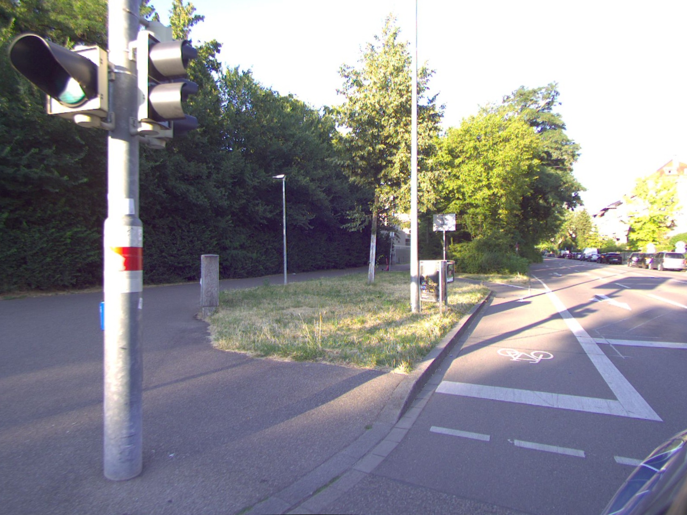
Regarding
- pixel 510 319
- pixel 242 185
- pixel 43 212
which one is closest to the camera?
pixel 510 319

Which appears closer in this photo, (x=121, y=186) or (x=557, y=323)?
(x=557, y=323)

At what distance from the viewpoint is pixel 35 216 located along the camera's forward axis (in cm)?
1295

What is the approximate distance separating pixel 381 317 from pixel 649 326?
18.0 feet

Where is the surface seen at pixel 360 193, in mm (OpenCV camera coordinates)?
(1225, -4808, 33213)

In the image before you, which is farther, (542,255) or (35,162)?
(542,255)

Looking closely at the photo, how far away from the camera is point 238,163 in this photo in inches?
796

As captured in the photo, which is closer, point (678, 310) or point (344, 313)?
point (344, 313)

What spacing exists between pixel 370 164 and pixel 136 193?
9.26m

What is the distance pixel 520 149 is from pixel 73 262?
26828mm

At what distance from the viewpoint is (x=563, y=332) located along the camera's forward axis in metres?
8.65

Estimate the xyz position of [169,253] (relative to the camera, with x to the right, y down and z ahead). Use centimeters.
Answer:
(-774, -15, 1843)

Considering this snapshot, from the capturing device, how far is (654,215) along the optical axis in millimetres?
71212

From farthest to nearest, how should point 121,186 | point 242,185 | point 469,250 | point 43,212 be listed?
point 469,250, point 242,185, point 121,186, point 43,212

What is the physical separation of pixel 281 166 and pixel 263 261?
7398mm

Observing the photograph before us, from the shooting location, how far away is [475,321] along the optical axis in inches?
403

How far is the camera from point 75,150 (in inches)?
529

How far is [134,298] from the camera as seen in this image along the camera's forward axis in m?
12.4

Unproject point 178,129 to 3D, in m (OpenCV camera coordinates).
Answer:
(-1.33, -0.99, 3.32)

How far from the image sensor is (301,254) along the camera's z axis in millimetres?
29167

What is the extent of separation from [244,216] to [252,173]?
7.56 ft

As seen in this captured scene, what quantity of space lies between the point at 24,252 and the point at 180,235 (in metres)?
6.92

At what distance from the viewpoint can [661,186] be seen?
7234 cm
